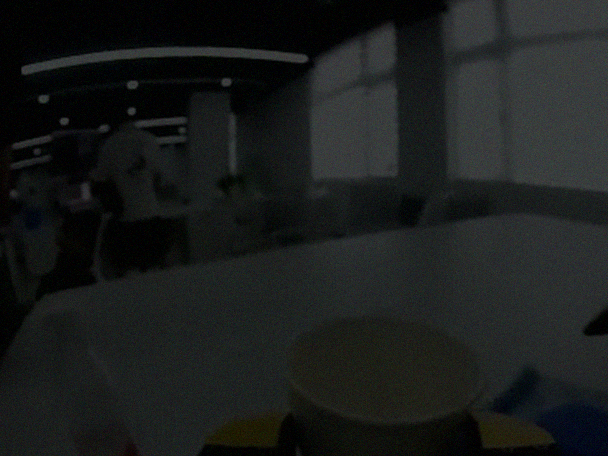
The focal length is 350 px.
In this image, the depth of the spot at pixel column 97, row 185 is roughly 2.4 m.
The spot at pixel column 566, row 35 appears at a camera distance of 1.7 m.
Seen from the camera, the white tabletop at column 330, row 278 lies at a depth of 0.8 m.
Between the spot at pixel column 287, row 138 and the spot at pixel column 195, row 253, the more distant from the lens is the spot at pixel column 287, row 138.
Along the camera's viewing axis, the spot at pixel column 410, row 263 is 0.9 m out.
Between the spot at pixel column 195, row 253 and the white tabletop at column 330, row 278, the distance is 2.5 m.
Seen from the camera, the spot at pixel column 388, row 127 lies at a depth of 3.5 m.
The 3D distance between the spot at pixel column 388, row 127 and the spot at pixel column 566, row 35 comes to 2.0 m.
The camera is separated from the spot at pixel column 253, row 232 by 3.3 m.
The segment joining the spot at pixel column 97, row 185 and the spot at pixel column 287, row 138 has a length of 3.5 m.
